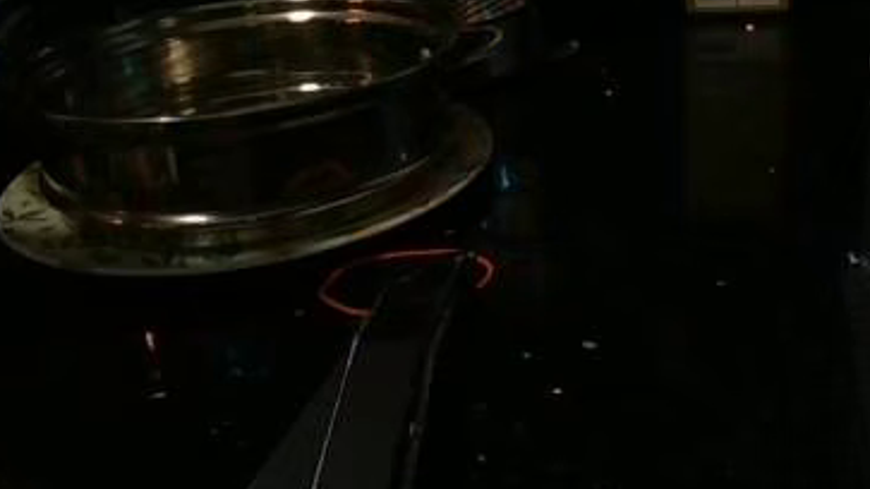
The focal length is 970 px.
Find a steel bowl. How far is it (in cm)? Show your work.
Location: (228, 116)
Edges: (48, 143), (436, 83)
Apparent size = √((436 - 48)² + (143 - 83)²) = 393 px
Physical size ≈ 13.2 cm
Depth = focal length × physical size / apparent size = 970 × 13.2 / 393 = 32.6 cm
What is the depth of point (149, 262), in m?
0.314
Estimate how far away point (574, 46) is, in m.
0.558
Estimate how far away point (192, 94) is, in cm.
40.7
